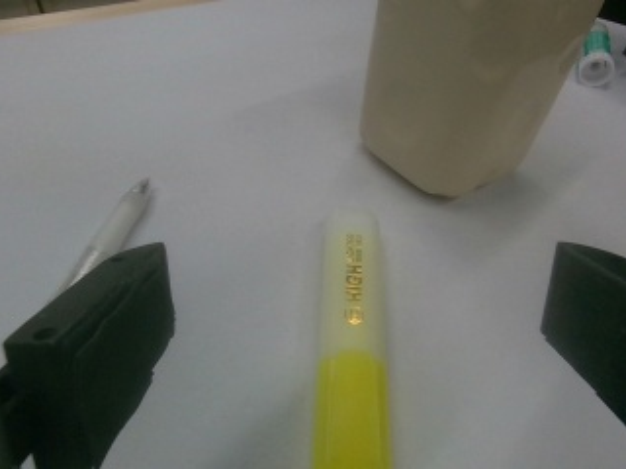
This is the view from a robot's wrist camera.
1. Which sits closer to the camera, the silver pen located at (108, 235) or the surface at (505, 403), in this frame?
surface at (505, 403)
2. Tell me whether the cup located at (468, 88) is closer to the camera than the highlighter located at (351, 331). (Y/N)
N
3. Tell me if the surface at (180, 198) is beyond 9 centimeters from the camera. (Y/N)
Y
